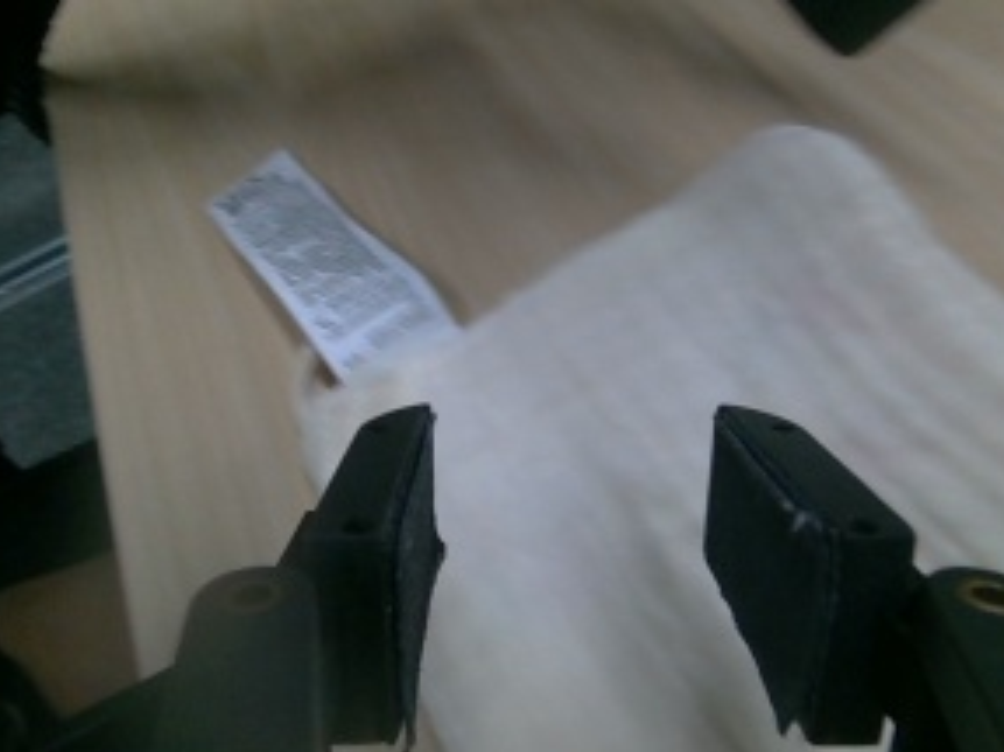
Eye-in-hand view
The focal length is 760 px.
For the small white cloth label, the width is 2.8 cm.
Measured from the camera, the small white cloth label is 18.8 cm away.
